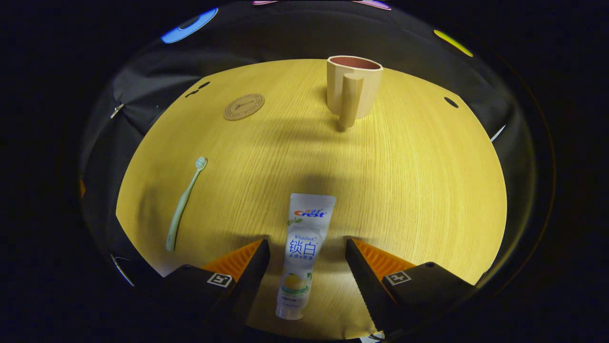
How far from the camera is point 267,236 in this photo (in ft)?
0.500

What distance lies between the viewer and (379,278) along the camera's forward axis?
68 millimetres

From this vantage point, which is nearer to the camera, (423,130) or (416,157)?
(416,157)

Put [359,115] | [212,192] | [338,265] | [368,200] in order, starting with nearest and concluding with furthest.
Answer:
[338,265] < [368,200] < [212,192] < [359,115]

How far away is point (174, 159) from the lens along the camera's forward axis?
226mm

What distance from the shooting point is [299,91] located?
10.57 inches

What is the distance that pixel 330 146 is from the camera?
0.642 feet

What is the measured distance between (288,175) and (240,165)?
73 mm

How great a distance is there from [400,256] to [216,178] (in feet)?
0.863

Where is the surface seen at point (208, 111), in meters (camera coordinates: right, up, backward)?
(-0.232, 0.174, -0.283)

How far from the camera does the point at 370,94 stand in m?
0.170

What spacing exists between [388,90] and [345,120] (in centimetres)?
21.0

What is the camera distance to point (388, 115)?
0.214m

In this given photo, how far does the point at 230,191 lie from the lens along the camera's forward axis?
182 mm

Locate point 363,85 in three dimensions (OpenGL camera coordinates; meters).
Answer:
(0.075, 0.131, -0.152)

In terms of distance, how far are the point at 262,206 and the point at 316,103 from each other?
0.213m

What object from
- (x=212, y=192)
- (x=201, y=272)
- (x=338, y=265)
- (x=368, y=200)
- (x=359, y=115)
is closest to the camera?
(x=201, y=272)

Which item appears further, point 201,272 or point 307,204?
point 307,204

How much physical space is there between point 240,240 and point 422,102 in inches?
17.69

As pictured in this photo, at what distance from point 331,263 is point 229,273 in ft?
0.334

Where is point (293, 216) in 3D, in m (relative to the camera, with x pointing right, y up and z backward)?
(-0.011, -0.047, -0.150)

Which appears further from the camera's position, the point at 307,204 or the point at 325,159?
the point at 325,159

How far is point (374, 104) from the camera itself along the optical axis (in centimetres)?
23.0
